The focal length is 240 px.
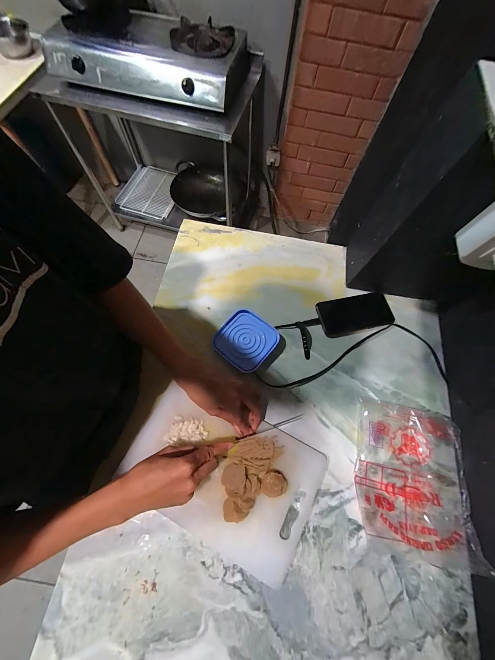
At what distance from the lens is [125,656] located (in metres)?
0.32

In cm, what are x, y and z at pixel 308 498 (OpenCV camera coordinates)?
(9.7, 27.0, 39.3)

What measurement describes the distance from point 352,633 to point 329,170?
152.1 centimetres

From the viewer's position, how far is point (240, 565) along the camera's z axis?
0.36m

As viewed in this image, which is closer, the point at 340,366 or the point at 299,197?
the point at 340,366

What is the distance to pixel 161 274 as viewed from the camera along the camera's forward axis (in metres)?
1.52

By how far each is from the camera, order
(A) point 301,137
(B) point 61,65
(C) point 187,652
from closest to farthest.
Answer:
1. (C) point 187,652
2. (B) point 61,65
3. (A) point 301,137

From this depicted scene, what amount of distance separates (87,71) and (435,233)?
1231 millimetres

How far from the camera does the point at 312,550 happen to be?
0.37 metres

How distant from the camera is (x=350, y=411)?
1.453 ft

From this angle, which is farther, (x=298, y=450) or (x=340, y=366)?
(x=340, y=366)

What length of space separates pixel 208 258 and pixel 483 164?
0.45 metres

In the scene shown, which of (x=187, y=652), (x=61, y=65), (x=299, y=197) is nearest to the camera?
(x=187, y=652)

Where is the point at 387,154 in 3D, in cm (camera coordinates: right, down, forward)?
(60.9, -76.4, 106.6)

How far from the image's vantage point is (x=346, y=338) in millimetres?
496

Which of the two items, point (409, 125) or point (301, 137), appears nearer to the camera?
point (409, 125)

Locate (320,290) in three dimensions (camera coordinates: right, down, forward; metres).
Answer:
(0.158, -0.085, 0.532)

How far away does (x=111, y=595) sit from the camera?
339 mm

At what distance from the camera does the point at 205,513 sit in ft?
1.24

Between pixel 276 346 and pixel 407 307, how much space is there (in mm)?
307

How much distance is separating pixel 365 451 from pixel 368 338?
0.21 m

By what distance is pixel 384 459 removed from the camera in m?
0.41

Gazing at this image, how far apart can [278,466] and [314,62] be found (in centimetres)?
128.9
